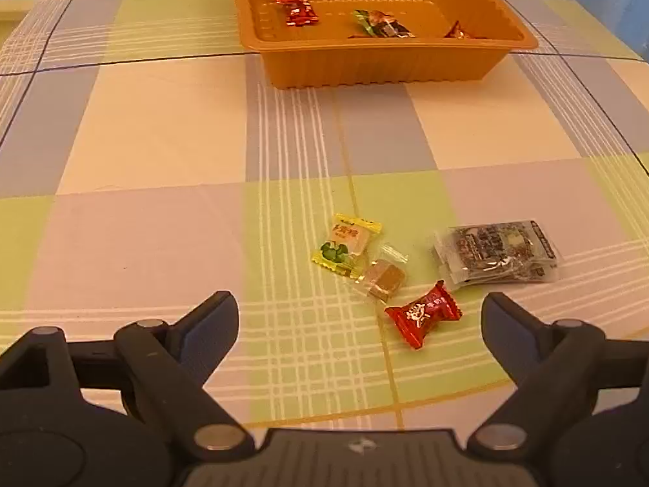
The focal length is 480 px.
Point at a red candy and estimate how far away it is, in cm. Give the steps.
Pixel: (432, 308)
Edges: (399, 330), (453, 298)
Size in the image = √((453 - 399)² + (330 - 298)²) = 63 px
Real size ≈ 3.6 cm
Depth = focal length · real size / size in the image = 480 · 3.6 / 63 = 27.4 cm
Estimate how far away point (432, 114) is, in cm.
41.8
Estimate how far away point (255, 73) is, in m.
0.428
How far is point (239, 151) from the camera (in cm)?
35.6
